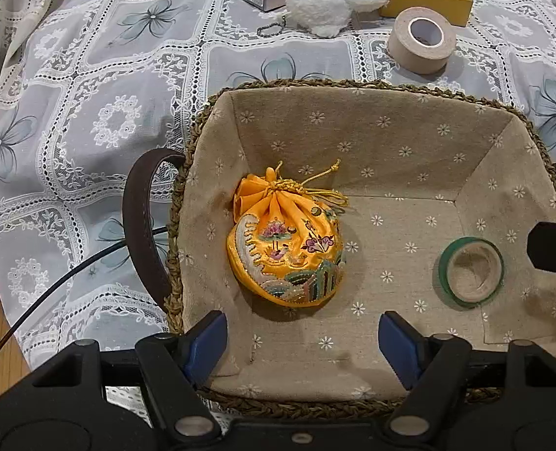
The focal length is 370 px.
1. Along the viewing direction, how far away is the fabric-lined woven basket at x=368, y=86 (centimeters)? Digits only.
22
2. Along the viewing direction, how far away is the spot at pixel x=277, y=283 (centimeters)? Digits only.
19
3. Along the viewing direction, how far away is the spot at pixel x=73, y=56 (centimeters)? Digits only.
27
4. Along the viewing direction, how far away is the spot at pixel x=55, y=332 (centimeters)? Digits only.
23
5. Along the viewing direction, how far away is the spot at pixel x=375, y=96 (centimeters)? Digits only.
22
